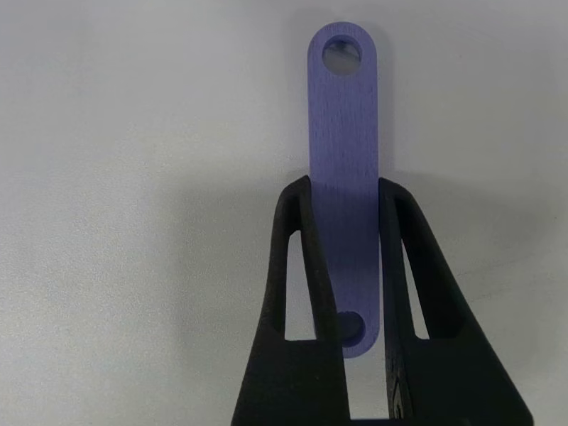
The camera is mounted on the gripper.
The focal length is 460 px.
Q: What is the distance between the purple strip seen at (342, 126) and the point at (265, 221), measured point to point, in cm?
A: approx. 3.4 cm
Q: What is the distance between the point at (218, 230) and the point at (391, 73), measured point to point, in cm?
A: approx. 6.4 cm
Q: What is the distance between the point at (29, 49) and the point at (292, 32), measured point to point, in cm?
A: approx. 7.3 cm
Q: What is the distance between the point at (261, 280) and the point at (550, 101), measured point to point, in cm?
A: approx. 9.3 cm
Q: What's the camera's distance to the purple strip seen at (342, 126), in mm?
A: approx. 115 mm
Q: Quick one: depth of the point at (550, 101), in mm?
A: approx. 118 mm
